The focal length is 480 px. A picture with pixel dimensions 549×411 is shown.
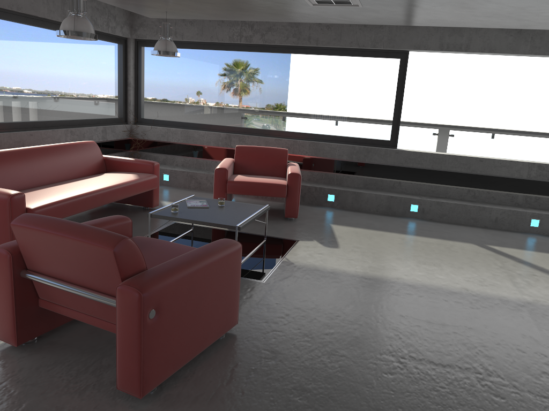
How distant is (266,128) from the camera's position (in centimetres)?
813

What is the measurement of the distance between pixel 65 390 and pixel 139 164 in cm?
420

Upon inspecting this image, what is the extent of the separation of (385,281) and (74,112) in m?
5.46

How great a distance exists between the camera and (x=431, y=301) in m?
4.16

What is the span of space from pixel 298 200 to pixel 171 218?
7.37ft

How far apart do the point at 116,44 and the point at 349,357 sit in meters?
7.04

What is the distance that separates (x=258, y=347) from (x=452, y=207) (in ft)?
15.7

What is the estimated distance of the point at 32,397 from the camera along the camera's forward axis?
2.54 metres

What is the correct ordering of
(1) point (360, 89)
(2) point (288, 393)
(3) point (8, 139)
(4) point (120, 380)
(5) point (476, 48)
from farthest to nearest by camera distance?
(1) point (360, 89), (5) point (476, 48), (3) point (8, 139), (2) point (288, 393), (4) point (120, 380)

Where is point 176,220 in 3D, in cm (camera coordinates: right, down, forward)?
(-96, 15, 467)

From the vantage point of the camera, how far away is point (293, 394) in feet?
8.92

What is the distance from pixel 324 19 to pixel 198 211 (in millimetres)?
3015

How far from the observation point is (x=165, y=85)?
8.49m

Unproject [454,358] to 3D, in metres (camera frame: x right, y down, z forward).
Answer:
(1.22, 1.04, 3.23)

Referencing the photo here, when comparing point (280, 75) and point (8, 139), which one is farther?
point (280, 75)

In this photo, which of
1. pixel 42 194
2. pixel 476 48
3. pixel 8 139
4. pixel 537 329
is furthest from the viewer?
pixel 476 48

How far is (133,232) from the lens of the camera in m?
5.51

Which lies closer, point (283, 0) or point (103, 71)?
point (283, 0)

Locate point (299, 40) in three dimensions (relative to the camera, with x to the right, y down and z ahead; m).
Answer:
(0.40, -2.61, 7.50)

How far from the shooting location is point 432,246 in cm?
577

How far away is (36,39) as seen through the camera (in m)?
6.45

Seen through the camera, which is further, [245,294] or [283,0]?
[283,0]

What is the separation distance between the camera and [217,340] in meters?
3.25
